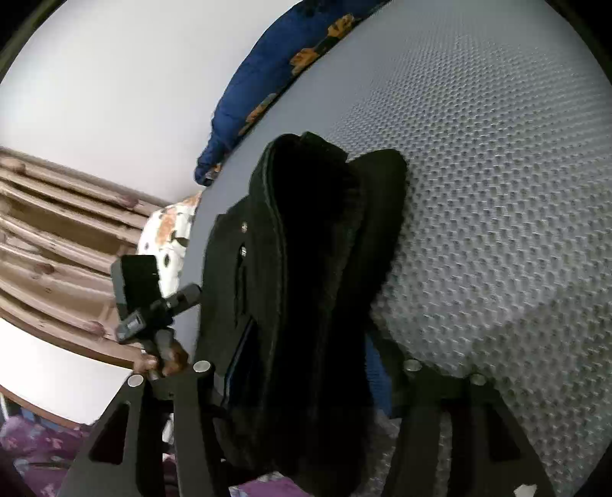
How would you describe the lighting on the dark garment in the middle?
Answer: Dim, with deep shadows
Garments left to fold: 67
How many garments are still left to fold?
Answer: 67 garments
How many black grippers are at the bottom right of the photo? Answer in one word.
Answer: One
How far from the camera would you say the white cloth near column 168, row 237 is in cm? Format: JSON
Answer: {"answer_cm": 81.8}
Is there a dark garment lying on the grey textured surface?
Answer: Yes, a dark garment is lying on it.
